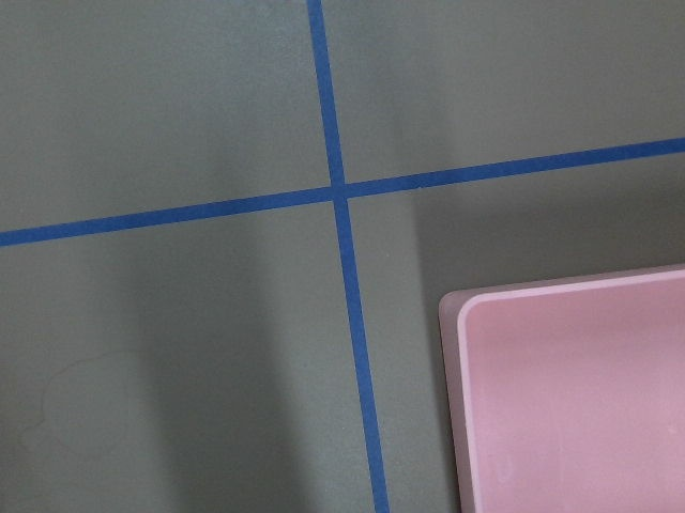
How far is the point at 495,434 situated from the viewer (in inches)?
13.64

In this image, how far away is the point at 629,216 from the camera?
0.347 meters

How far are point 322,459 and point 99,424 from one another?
160mm

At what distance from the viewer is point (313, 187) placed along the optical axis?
347 mm

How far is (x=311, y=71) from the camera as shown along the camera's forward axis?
0.345m

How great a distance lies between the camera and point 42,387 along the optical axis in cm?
34.9

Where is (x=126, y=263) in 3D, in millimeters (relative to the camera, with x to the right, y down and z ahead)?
(-152, 6, 347)

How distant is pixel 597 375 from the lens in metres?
0.343

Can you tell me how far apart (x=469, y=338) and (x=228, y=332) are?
169mm

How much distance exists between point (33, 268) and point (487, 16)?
14.31 inches

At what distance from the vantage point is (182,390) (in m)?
0.349

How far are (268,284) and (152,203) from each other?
0.324ft

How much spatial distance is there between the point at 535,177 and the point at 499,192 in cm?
2.8

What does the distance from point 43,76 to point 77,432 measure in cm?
25.2

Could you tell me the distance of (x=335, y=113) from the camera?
0.346 meters

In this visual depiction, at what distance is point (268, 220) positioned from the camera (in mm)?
347

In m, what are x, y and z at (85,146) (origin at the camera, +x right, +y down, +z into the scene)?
(-0.181, -0.076, 0.345)

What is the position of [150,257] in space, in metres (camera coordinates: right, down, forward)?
(-0.136, 0.001, 0.347)
